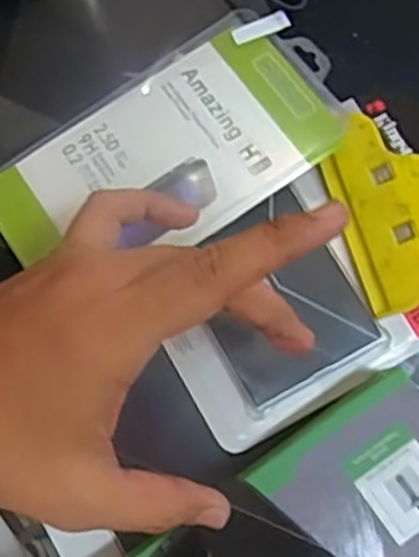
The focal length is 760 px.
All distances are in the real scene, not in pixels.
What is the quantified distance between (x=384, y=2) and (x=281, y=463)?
251 mm

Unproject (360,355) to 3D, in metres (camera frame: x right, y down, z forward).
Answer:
(0.071, 0.037, 0.370)

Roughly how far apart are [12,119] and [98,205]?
0.344 ft

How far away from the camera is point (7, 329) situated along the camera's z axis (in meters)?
0.248

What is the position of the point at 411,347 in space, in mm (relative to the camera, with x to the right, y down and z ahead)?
(96, 34, 376)

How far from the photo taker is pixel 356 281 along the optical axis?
1.220 ft

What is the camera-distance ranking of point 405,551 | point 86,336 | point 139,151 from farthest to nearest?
point 139,151, point 405,551, point 86,336

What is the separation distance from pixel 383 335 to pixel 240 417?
0.080m

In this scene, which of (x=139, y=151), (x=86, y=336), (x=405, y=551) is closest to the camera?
(x=86, y=336)

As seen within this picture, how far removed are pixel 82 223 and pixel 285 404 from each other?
0.438ft

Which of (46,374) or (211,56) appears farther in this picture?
(211,56)

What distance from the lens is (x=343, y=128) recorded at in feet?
1.231

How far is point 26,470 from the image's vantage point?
9.77 inches

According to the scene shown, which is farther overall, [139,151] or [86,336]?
[139,151]

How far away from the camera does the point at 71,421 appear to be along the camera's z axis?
0.806 feet

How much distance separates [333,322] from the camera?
370 millimetres

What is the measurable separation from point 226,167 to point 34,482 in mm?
183

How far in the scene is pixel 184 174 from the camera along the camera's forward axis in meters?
0.369

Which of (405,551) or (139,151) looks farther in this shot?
(139,151)

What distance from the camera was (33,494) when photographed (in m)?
0.252

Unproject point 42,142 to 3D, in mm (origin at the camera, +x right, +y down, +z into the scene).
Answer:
(-82, -66, 373)

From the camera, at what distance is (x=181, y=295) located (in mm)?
242

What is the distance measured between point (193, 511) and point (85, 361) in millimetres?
86
